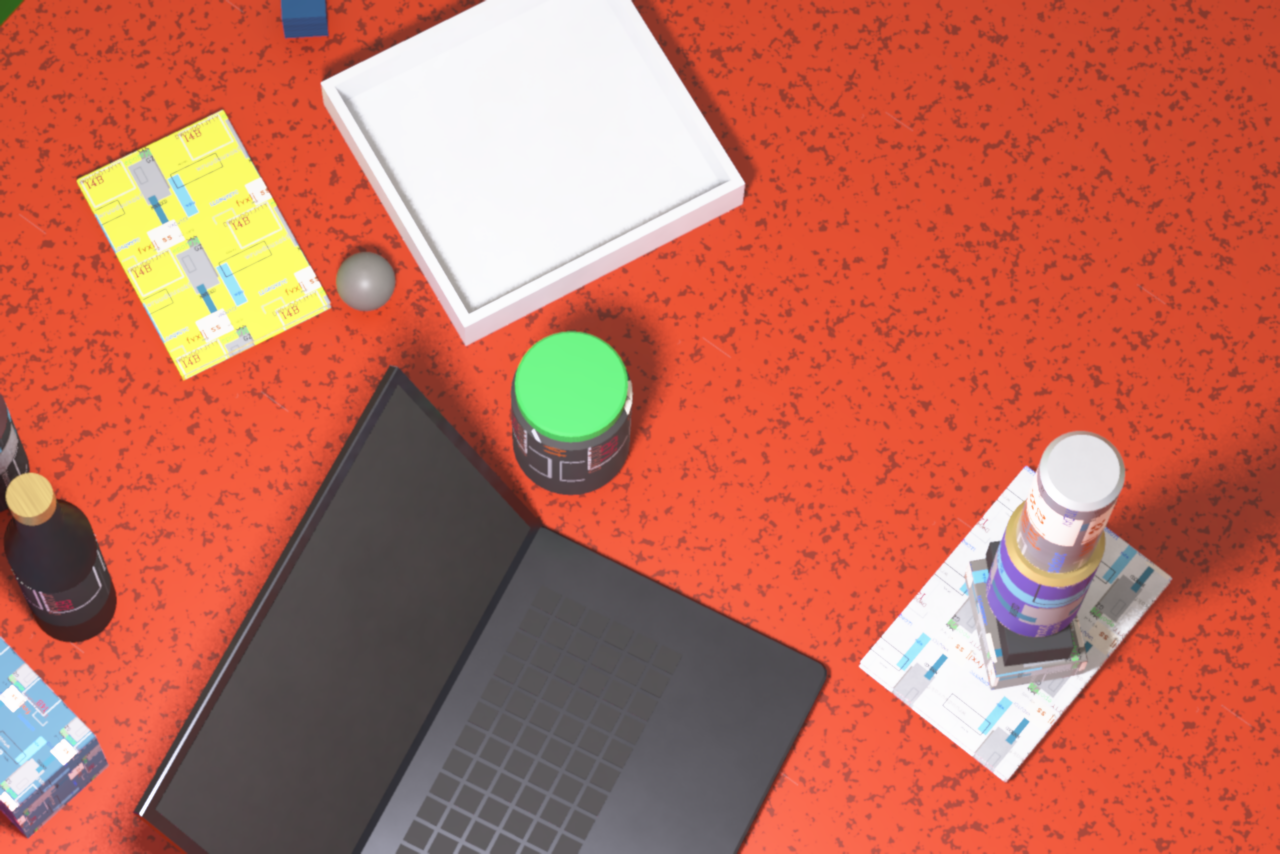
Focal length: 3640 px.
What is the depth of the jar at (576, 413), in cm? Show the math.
Real size ~ 8.2 cm
Edges: (511, 413), (630, 413)
Size in pixels = 630 - 511 = 119 px
Depth = focal length * real size / size in pixels = 3640 * 8.2 / 119 = 250.8 cm
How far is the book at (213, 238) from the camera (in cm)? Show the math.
Real size ~ 12.0 cm
Edges: (131, 283), (275, 205)
Size in pixels = sqrt((275 - 131)**2 + (283 - 205)**2) = 164 px
Depth = focal length * real size / size in pixels = 3640 * 12.0 / 164 = 266.3 cm
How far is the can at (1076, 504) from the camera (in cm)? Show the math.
Real size ~ 5.1 cm
Edges: (1031, 487), (1108, 516)
Size in pixels = sqrt((1108 - 1031)**2 + (516 - 487)**2) = 82 px
Depth = focal length * real size / size in pixels = 3640 * 5.1 / 82 = 226.4 cm
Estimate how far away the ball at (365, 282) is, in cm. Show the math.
Real size ~ 4.2 cm
Edges: (365, 252), (365, 310)
Size in pixels = 310 - 252 = 58 px
Depth = focal length * real size / size in pixels = 3640 * 4.2 / 58 = 263.6 cm
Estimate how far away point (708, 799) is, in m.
2.51
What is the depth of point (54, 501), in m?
2.36
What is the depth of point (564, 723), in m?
2.53
